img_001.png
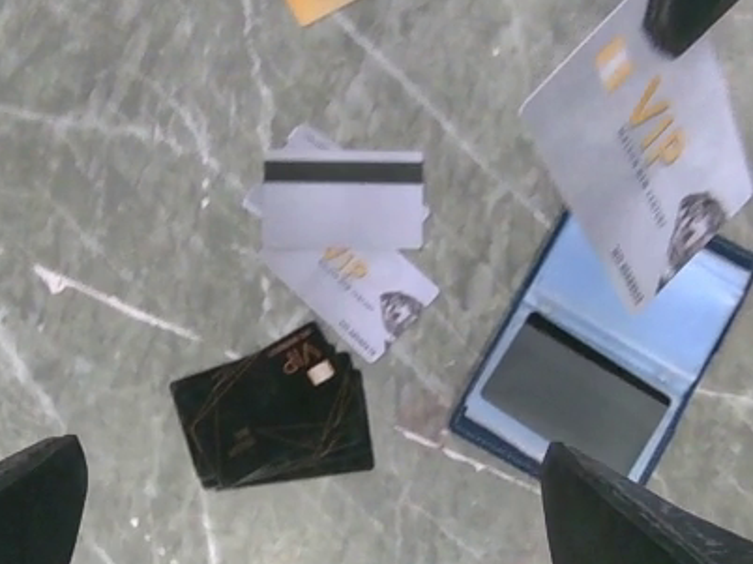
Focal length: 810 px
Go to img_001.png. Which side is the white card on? Right
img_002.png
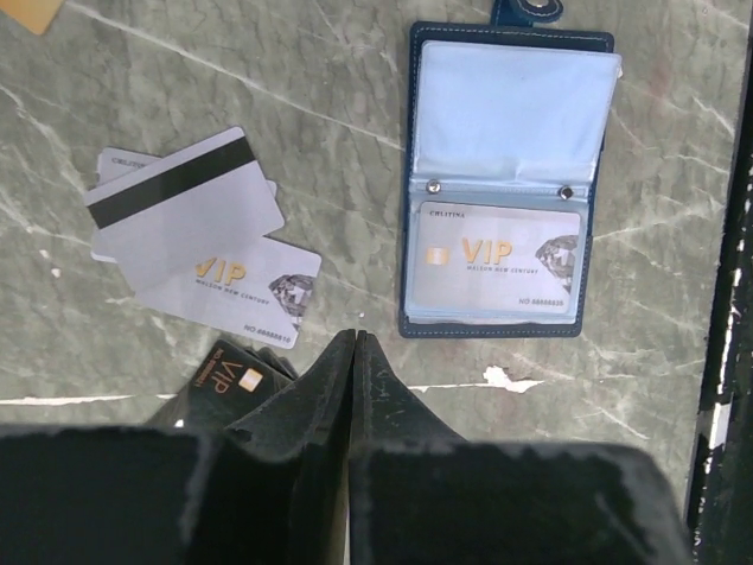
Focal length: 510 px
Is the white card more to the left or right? Left
